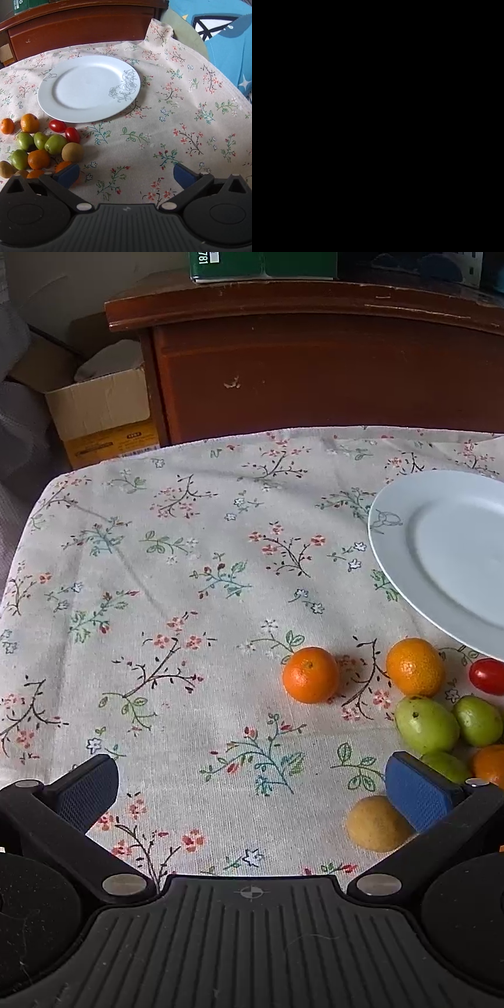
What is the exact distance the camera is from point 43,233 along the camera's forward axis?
0.113 feet

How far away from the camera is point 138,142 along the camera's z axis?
20.7cm

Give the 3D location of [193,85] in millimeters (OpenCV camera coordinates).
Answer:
(141, -86, 268)

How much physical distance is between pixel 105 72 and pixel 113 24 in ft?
0.556

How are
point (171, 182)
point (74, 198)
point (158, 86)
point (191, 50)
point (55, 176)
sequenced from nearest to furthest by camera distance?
point (74, 198) < point (55, 176) < point (171, 182) < point (191, 50) < point (158, 86)

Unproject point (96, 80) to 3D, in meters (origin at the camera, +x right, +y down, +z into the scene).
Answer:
(-0.061, -0.092, 0.280)

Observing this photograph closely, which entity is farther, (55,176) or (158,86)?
(158,86)

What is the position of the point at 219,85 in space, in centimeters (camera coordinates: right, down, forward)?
(15.4, -6.8, 19.5)

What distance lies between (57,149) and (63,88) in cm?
14.3

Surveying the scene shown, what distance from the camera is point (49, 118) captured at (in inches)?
8.89

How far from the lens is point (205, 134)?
0.726 feet

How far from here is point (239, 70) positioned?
6.04 inches

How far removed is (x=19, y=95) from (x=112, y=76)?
221 mm

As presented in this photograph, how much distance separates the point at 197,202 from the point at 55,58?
415 millimetres

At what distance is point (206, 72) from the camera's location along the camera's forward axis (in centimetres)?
21.9

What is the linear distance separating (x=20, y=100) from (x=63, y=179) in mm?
259

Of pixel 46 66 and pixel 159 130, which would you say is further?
pixel 46 66

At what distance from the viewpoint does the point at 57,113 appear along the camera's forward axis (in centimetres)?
21.6

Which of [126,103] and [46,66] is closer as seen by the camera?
[126,103]

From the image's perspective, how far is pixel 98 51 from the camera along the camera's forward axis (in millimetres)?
362

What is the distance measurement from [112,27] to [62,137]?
13.20 inches

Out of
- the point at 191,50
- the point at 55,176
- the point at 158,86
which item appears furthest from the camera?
the point at 158,86

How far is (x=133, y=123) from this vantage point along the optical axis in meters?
0.224
